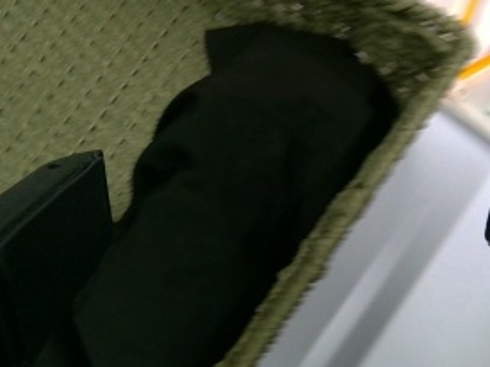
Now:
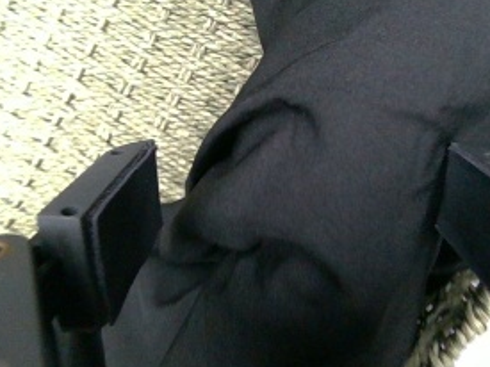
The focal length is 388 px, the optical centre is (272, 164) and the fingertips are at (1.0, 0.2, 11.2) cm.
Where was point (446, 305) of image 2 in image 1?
[303, 253]
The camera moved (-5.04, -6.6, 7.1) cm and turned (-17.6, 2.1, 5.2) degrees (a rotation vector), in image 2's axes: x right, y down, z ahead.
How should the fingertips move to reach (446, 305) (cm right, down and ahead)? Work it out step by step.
In image 1: (303, 253)
Lens distortion: small
Corrected for the turn = (303, 253) rotated by (17.6, -2.1, -5.2) degrees = (291, 130)
Parallax in y = 130 - 305 = -175 px
Pixels from centre = 130 - 164 = -34 px
Depth = (focal length * move down - pixels from centre * move ahead) / parallax = (388 * (-6.6) - (-34) * 7.1) / (-175) = (-2560.8 - (-241.4)) / (-175) = -2319.4 / (-175) = 13.3 cm
Right of the camera = (x - centre x) * depth / focal length = (446 - 272) * 13.3 / 388 = 6.0 cm
Down from the camera = (y - centre y) * depth / focal length = (305 - 164) * 13.3 / 388 = 4.8 cm
From the fingertips = (right, down, depth) - fingertips = (6.0, 4.8, 13.3) - (1.0, 0.2, 11.2) = (5.0, 4.6, 2.1) cm
Is that point where the fingertips would close? no
